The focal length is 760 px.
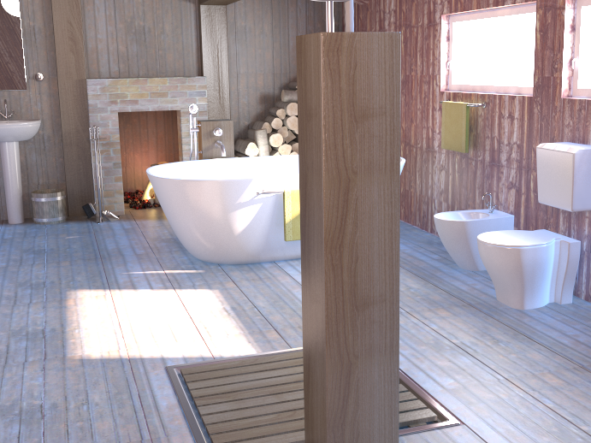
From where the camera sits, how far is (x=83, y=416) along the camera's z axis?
3.10 m

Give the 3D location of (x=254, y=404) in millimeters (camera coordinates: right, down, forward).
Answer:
(-169, 758, 3148)

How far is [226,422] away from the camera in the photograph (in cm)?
300

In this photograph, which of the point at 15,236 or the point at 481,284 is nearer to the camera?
the point at 481,284

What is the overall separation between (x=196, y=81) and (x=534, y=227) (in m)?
3.79

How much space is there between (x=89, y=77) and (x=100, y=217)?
4.41 ft

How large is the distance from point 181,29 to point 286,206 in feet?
10.0

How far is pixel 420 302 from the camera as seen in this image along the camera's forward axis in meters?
4.47

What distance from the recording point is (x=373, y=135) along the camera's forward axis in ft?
7.64

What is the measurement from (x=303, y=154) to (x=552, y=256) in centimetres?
235

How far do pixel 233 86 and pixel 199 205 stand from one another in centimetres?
285

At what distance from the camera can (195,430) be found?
295cm

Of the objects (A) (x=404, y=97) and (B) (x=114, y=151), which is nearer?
(A) (x=404, y=97)

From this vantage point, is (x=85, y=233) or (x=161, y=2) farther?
(x=161, y=2)

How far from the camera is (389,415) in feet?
8.31

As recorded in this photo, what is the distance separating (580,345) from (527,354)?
1.00ft

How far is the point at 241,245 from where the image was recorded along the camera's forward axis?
17.3ft

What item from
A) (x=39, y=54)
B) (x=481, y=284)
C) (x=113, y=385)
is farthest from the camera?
(x=39, y=54)

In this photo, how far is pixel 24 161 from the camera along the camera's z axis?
7205 mm

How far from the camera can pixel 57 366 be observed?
3.64 m

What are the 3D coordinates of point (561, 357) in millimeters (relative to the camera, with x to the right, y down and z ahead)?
(1264, 644, 3591)

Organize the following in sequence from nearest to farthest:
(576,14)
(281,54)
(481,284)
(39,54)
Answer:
(576,14) < (481,284) < (39,54) < (281,54)

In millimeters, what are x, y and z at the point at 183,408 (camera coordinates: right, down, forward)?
(-461, 769, 3140)
